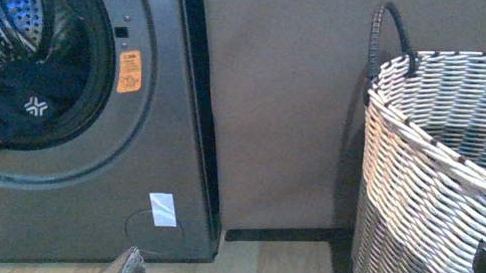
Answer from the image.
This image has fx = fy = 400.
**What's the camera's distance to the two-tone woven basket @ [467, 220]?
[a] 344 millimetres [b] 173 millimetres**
[a] 344 millimetres

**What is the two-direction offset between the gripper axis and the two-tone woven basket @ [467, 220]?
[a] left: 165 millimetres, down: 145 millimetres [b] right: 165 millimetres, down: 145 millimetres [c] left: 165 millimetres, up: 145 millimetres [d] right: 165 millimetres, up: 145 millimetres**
[b] right: 165 millimetres, down: 145 millimetres

